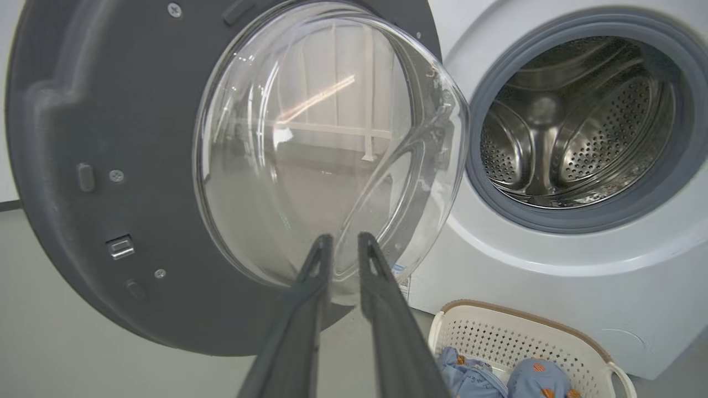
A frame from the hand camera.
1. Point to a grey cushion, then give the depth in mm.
I can't find the grey cushion in this picture.
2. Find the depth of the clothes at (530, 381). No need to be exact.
Depth: 444 millimetres.
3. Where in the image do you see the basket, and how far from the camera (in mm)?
(514, 332), 522 millimetres
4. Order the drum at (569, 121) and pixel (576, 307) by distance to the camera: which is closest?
Pixel (576, 307) sits closer.
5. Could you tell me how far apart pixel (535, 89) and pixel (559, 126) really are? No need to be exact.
I'd say 110 millimetres.
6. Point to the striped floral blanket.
I can't find the striped floral blanket in this picture.
